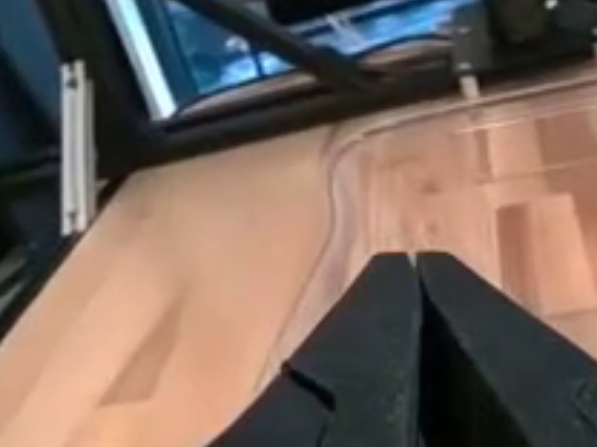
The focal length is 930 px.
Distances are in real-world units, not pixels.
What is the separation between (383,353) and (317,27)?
108.0cm

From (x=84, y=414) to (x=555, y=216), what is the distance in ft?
0.897

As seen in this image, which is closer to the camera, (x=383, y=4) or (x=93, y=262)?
(x=93, y=262)

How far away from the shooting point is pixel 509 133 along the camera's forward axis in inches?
25.22

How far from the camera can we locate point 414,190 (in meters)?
0.605

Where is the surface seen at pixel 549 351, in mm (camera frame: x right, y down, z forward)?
(21, 11, 79)

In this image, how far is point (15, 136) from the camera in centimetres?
305.7

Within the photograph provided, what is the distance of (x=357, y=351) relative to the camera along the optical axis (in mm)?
79

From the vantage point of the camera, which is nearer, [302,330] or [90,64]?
[302,330]

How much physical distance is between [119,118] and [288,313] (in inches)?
14.25

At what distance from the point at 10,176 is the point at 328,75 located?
12.51 inches

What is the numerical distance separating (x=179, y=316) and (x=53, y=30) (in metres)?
0.341

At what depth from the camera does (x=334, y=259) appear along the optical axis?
1.827 feet

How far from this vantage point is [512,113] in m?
0.670

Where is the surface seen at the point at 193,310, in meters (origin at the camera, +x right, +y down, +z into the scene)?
(-0.060, 0.049, 0.555)

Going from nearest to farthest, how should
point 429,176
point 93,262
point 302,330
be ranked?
1. point 302,330
2. point 429,176
3. point 93,262

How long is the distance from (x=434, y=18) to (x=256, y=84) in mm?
191

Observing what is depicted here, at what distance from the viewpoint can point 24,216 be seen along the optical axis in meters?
0.826

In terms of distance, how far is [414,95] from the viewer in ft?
2.480

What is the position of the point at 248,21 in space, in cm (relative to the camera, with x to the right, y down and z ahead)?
(-4.1, -16.7, 75.9)

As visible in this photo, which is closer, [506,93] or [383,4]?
[506,93]

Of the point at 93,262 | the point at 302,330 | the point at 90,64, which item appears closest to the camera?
the point at 302,330

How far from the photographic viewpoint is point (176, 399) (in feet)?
1.564
